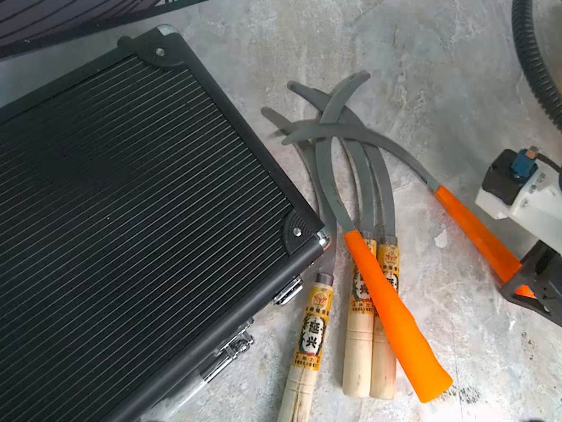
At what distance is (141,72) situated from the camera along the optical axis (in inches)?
11.29

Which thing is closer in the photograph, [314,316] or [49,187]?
[49,187]

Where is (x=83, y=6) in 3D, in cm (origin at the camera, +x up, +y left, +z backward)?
(16.7, 16.7, -35.9)

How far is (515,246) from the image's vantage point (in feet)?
1.169

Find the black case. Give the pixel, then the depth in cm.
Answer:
[58,236], 25.6 cm

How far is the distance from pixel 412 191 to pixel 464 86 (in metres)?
0.145

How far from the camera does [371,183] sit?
35.2 centimetres

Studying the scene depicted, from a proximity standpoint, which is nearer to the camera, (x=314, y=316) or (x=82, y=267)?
(x=82, y=267)

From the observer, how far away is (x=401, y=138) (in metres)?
0.371

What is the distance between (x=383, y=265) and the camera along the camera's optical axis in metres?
0.316

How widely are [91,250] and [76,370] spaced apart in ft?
0.225

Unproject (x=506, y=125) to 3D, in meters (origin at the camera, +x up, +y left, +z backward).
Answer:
(0.095, -0.269, -0.391)

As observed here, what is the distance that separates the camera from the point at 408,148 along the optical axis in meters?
0.370

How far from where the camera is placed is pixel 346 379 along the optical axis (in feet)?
0.970

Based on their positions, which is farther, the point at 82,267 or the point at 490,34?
the point at 490,34

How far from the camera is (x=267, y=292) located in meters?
0.260

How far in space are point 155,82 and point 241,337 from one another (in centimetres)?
18.6

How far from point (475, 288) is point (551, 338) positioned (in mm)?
104
